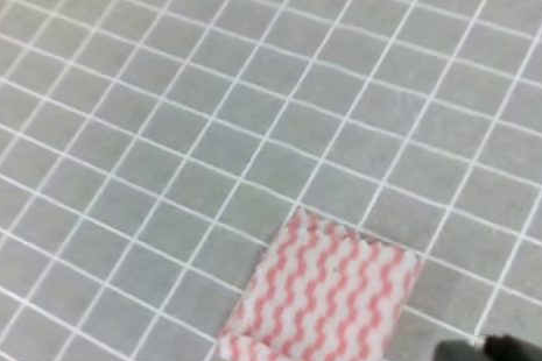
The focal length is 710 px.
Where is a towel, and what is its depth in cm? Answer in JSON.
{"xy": [324, 311], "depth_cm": 46.6}
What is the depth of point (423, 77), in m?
0.53
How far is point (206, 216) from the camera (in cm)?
51.8
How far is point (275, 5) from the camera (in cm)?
58.5
